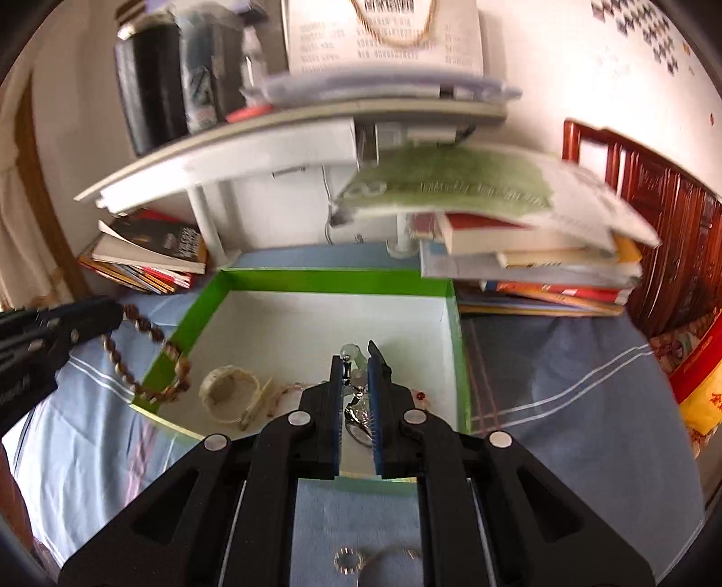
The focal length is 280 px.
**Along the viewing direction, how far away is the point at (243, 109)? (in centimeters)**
26.6 centimeters

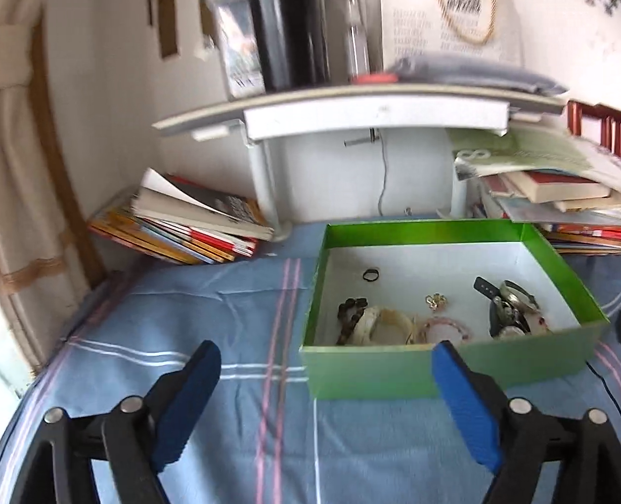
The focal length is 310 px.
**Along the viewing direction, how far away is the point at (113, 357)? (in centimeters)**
31.6 centimeters

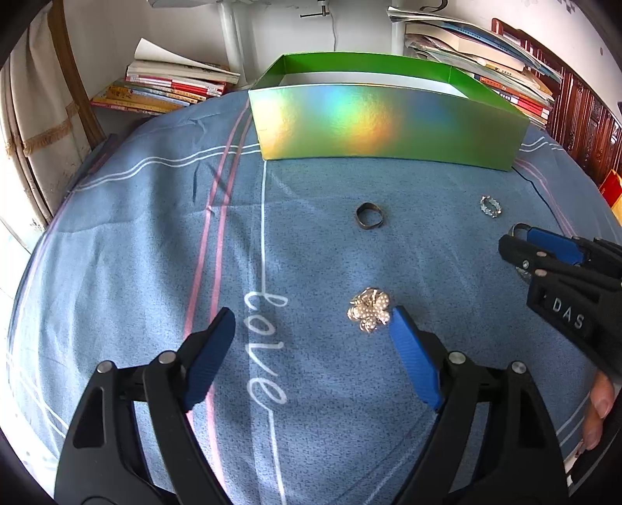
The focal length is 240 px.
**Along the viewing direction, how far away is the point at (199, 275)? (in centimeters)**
14.6 centimeters

